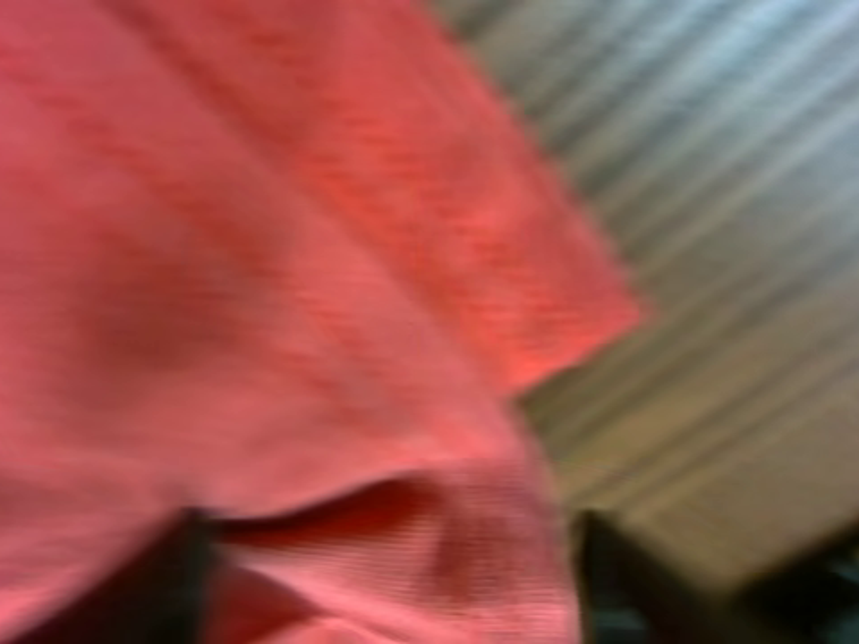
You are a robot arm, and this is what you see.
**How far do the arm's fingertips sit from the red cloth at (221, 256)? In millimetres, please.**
Approximately 55 millimetres.

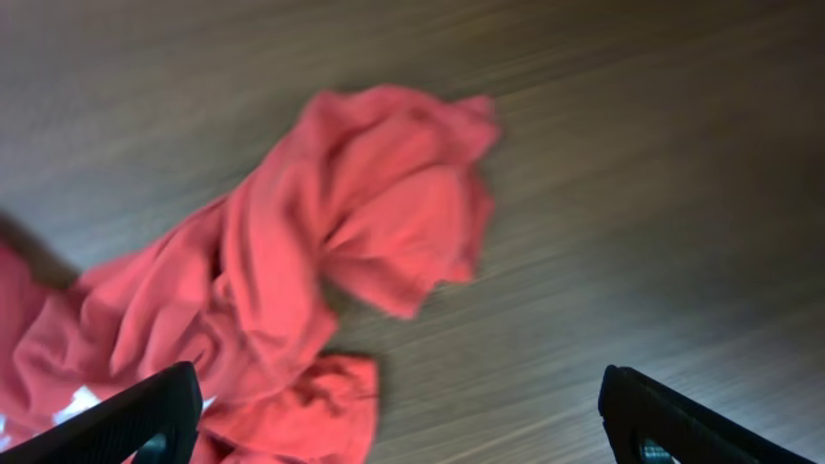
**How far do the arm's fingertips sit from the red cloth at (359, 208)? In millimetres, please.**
Approximately 216 millimetres.

